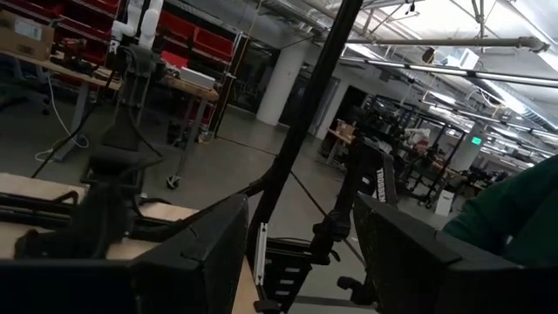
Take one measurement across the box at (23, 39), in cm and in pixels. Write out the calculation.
Real span ≈ 25.8 cm
Edges: (20, 53), (28, 19)
Apparent span = √((28 − 20)² + (53 − 19)²) = 35 px
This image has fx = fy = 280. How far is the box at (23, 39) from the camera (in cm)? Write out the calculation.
Depth = focal length × real span / apparent span = 280 × 25.8 / 35 = 206.4 cm
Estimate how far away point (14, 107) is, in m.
2.938
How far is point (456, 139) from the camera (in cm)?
491.9
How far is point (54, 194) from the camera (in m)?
0.695
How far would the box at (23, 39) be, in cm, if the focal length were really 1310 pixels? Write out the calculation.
Depth = focal length × real span / apparent span = 1310 × 25.8 / 35 = 965.7 cm
